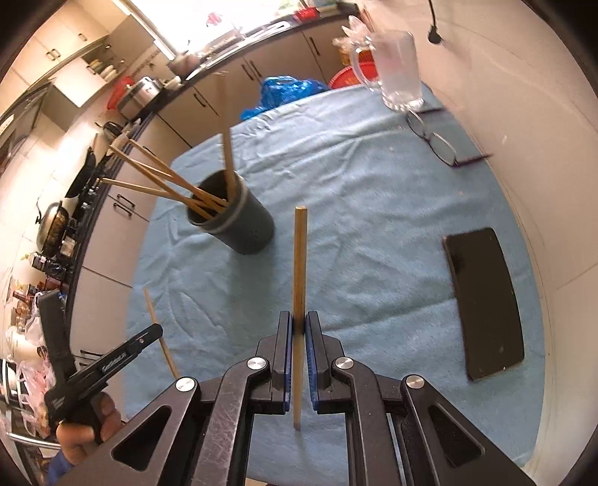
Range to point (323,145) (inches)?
14.0 inches

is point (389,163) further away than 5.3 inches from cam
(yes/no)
Yes

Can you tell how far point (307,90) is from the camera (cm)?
57.0 centimetres

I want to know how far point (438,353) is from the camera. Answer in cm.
18.6 centimetres

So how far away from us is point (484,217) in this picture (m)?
0.211 metres

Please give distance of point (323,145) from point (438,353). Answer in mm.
348 millimetres

